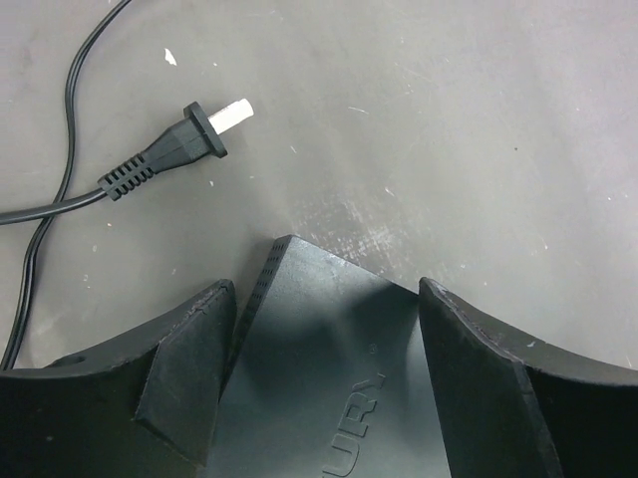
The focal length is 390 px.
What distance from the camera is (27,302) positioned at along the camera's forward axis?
0.423 feet

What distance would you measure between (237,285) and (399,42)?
13.5 centimetres

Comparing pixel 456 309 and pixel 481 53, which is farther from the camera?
pixel 481 53

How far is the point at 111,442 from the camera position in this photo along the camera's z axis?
6.6 centimetres

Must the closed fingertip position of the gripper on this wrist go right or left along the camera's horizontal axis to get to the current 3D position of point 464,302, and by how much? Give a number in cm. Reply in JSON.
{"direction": "right", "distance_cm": 4.1}

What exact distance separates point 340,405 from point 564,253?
15.5 cm

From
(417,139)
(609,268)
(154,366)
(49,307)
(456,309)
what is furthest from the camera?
(609,268)

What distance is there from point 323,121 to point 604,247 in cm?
17.9

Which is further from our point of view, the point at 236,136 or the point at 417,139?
the point at 417,139

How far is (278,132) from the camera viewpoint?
16.2 cm

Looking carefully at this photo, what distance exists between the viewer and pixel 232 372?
12.6cm

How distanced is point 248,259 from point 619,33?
0.261 metres

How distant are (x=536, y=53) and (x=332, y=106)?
12.9 cm

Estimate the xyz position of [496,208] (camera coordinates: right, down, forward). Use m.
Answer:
(0.088, -0.016, 0.197)

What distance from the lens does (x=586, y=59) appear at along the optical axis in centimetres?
22.5

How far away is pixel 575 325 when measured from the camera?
0.211 m

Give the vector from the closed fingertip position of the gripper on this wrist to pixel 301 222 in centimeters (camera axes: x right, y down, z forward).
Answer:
(-1.0, -2.6, 1.4)

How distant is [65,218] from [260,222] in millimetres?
69

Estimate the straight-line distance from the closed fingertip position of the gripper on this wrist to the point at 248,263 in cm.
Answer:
3.3

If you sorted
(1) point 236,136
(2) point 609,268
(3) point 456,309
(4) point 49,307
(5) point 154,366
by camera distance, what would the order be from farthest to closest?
(2) point 609,268
(1) point 236,136
(4) point 49,307
(3) point 456,309
(5) point 154,366

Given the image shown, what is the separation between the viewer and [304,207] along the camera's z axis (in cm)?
16.4

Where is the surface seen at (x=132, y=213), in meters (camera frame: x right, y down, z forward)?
(-0.070, -0.010, 0.142)

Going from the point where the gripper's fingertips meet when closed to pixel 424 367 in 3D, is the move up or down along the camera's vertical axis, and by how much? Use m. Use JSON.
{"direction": "down", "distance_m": 0.030}

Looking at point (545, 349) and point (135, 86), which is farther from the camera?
point (135, 86)

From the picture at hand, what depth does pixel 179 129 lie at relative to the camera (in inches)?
5.01

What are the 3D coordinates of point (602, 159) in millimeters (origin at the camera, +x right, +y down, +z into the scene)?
(163, -47, 225)

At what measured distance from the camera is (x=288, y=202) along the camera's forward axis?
0.529ft
